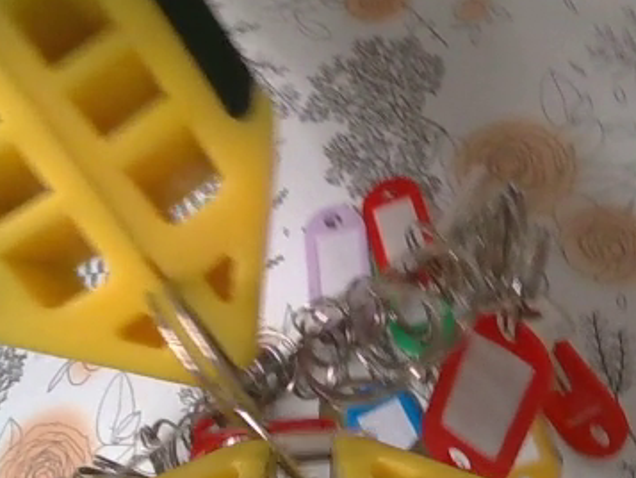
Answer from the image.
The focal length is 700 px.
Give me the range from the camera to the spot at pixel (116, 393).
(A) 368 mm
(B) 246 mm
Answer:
B
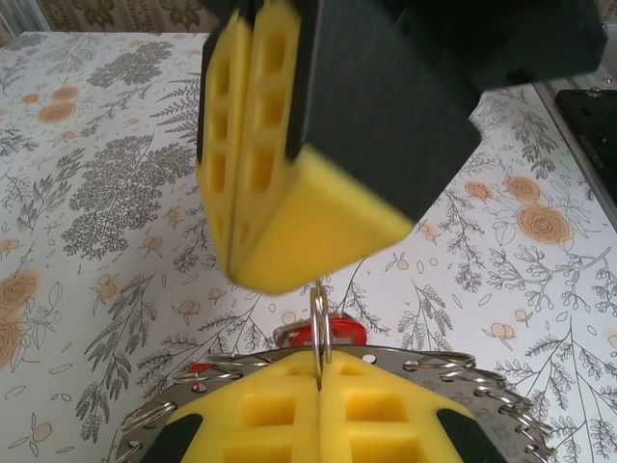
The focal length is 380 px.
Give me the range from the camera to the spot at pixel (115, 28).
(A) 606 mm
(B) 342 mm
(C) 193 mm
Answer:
A
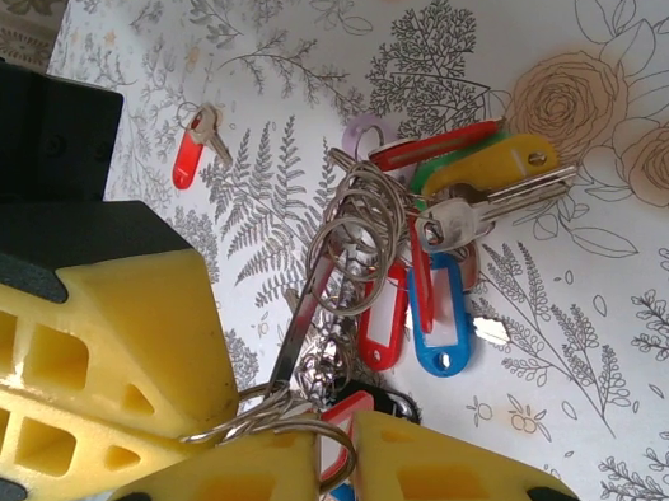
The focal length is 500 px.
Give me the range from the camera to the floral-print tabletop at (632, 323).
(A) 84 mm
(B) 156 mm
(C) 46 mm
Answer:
B
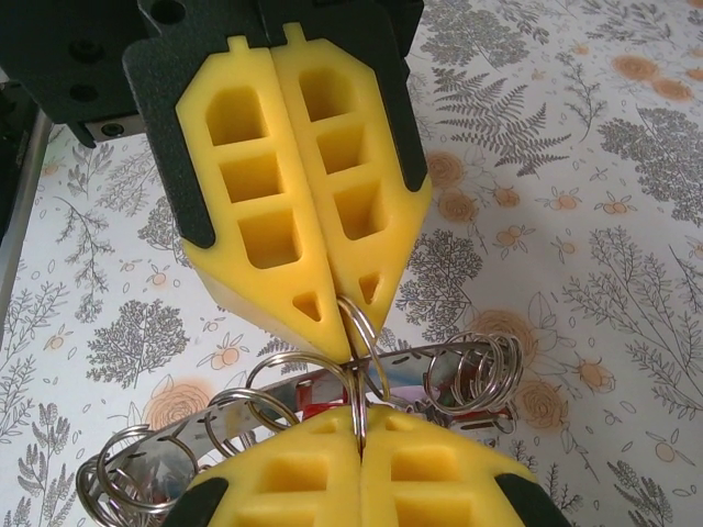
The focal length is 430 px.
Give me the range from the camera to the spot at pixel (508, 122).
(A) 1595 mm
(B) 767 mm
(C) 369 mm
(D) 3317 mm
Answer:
C
